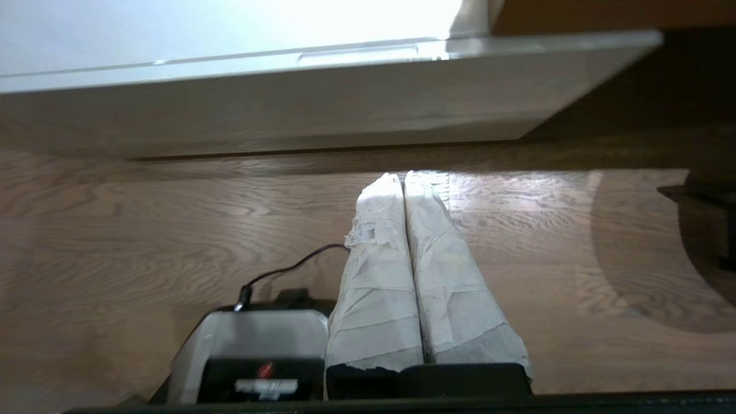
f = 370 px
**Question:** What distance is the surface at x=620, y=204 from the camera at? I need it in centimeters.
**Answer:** 86.4cm.

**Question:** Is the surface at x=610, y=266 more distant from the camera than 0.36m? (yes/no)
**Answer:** yes

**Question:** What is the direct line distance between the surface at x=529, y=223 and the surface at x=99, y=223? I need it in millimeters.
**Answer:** 1189mm

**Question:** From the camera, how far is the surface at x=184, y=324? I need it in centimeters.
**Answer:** I'd say 103.1cm.

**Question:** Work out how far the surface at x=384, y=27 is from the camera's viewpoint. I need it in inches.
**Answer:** About 15.0in from the camera.

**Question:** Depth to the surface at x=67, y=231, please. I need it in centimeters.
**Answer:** About 109.3cm.

